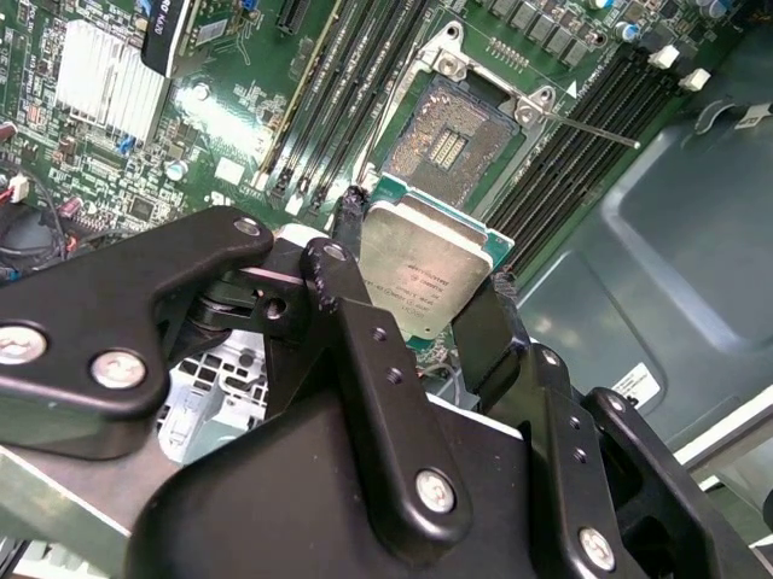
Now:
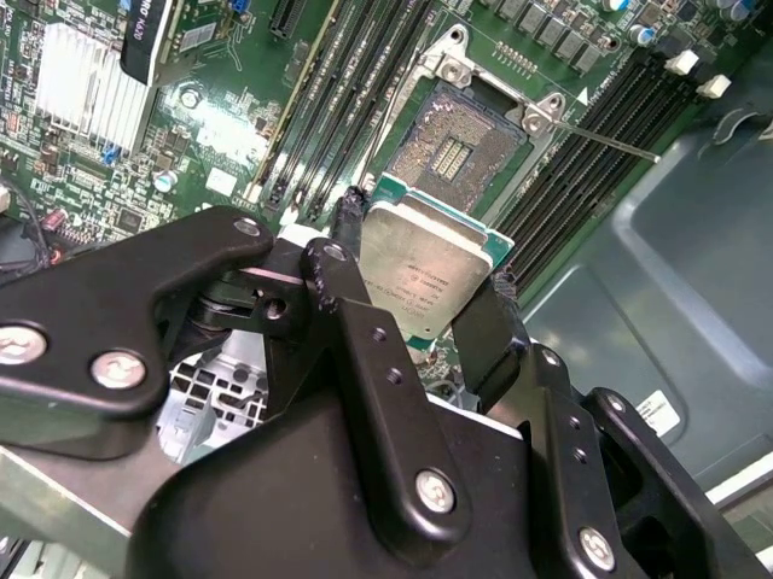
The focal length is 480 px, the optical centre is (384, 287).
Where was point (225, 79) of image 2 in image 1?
[234, 72]
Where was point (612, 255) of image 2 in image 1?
[601, 240]
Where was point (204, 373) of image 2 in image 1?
[211, 357]
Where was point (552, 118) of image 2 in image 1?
[543, 110]
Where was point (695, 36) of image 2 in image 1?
[676, 32]
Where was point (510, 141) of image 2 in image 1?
[503, 132]
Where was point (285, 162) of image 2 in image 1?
[290, 152]
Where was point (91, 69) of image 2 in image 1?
[108, 63]
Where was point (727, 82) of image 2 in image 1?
[707, 75]
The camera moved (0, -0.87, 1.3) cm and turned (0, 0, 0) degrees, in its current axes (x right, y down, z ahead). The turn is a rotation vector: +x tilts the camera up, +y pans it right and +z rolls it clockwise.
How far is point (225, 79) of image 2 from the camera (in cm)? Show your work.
In image 1: (234, 72)
Lens distortion: small
Corrected for the turn = (234, 72) rotated by (0, 0, 0) degrees = (234, 72)
Disparity in x = 234 − 225 = 9 px, too small to triangulate
Estimated depth ≈ 21.7 cm
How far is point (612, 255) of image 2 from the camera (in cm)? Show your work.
In image 1: (601, 240)
Lens distortion: small
Corrected for the turn = (601, 240) rotated by (0, 0, 0) degrees = (601, 240)
Disparity in y = 240 − 255 = -15 px
Pixels from centre = 240 − 287 = -47 px
Depth = (focal length × move down − pixels from centre × move ahead) ÷ disparity = (480 × (-0.87) − (-47) × 1.3) ÷ (-15) = (-417.6 − (-61.1)) ÷ (-15) = -356.5 ÷ (-15) = 23.8 cm
